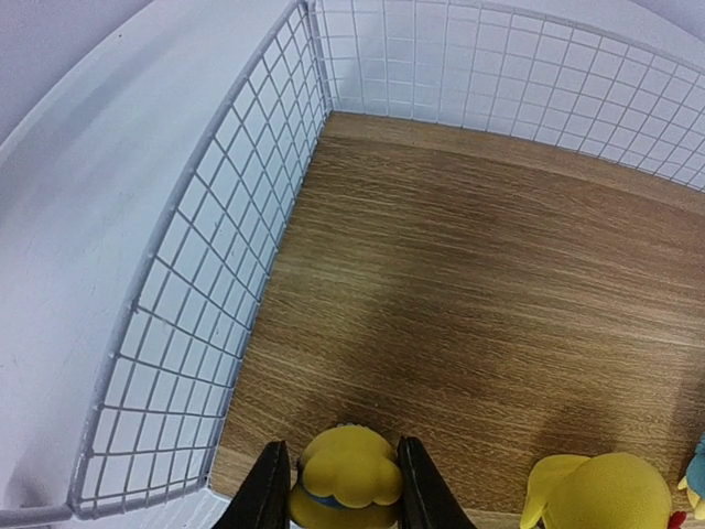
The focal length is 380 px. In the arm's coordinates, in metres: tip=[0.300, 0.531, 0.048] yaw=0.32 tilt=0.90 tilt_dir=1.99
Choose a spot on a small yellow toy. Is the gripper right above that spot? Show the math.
Small yellow toy: at (347, 475)
Where the gripper would land: (342, 458)
Offset right in the image ≈ 0.003 m
Offset up in the image ≈ -0.003 m
Image right, in the arm's axes = (cos(yaw), sin(yaw)) = (cos(0.32), sin(0.32)) = (0.949, 0.315)
Image up, in the arm's axes = (-sin(yaw), cos(yaw)) = (-0.315, 0.949)
Move = offset right × image right + offset up × image up = 0.003 × (0.949, 0.315) + (-0.003) × (-0.315, 0.949) = (0.004, -0.002) m
Target = tip + move = (0.300, 0.531) + (0.004, -0.002) = (0.304, 0.529) m
Length of the move = √(0.004² + (-0.002)²) = 0.004 m
Lined up (within 0.02 m)? 0.004 < 0.02, so yes
